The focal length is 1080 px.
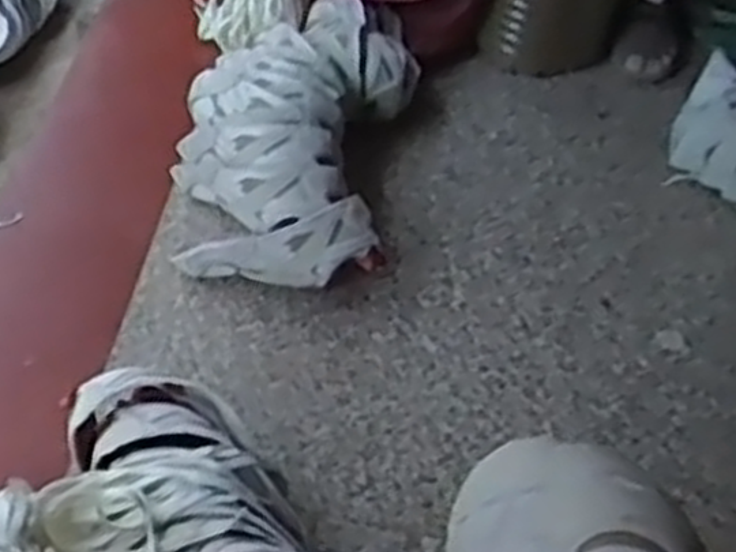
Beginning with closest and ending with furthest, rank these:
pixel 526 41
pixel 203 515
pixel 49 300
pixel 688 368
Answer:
pixel 203 515 < pixel 49 300 < pixel 688 368 < pixel 526 41

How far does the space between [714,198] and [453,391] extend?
0.520 m

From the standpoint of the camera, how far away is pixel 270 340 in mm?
1252

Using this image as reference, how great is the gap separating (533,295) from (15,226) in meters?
0.649

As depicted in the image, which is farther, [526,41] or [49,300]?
[526,41]

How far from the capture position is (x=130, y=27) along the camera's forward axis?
71.52 inches

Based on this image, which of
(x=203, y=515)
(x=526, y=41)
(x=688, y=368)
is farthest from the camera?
(x=526, y=41)

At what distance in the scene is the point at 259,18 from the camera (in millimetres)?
1612

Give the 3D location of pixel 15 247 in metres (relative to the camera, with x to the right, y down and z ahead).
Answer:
(-0.441, -0.036, 1.313)

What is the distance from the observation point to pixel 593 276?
1.437m

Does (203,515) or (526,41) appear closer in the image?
(203,515)

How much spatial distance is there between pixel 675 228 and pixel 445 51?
0.420 m

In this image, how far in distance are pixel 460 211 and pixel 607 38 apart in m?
0.453

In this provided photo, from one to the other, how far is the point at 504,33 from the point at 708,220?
1.335ft

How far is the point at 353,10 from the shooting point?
61.34 inches

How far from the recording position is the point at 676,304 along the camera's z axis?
4.816 feet

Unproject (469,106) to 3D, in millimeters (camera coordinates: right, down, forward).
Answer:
(145, -251, 1630)

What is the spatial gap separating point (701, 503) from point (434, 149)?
1.854 feet

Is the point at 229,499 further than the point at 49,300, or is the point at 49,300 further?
the point at 49,300

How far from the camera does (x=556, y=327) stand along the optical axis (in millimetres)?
1343

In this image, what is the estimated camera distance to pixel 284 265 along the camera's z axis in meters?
1.244

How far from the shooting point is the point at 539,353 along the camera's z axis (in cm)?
130.8

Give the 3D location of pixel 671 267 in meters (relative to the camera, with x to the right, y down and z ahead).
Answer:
(0.396, -0.013, 1.522)
